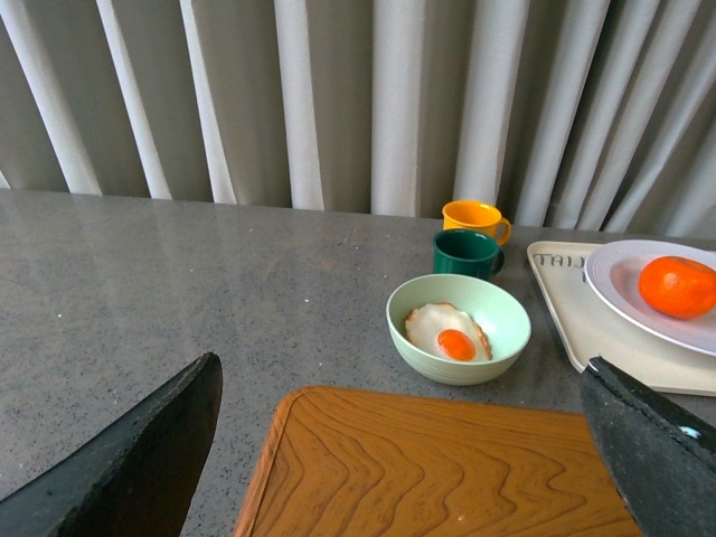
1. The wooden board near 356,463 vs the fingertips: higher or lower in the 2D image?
Lower
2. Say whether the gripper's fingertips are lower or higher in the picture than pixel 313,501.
Higher
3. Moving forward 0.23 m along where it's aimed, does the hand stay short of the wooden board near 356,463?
No
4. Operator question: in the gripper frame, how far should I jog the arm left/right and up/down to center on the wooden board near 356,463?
0.009 m to the left, then 0.209 m down
